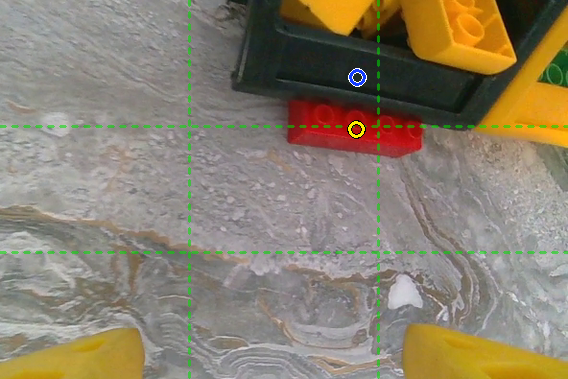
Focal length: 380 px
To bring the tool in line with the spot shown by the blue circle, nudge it right.
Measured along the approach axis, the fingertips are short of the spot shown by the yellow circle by 101 mm.
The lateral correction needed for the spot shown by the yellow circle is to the right.
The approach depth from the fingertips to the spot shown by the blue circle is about 94 mm.
